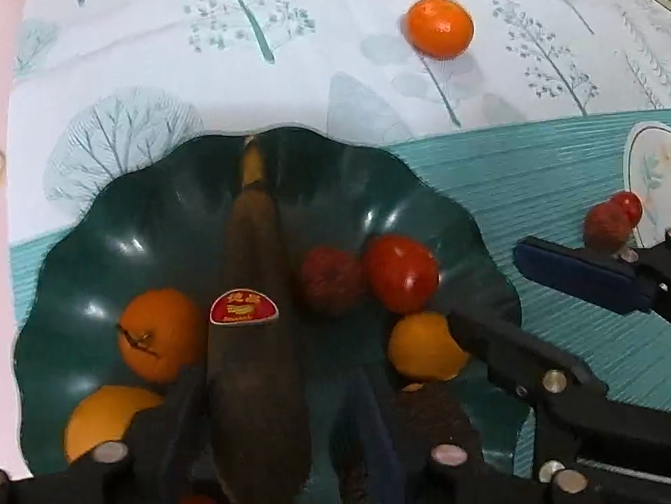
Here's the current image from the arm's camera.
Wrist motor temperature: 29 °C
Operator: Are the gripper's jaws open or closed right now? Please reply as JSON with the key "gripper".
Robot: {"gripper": "open"}
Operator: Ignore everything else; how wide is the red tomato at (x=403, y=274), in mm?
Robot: 37
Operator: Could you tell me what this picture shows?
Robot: A robot gripper reaches over a dark green dish holding orange and red fruits and a long brown item with a red sticker, on a table covered with a plant-patterned cloth.
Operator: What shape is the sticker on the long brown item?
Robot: The sticker is roughly a half-circle, with a curved top and a flatter bottom edge.
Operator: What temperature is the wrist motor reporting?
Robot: 29 °C
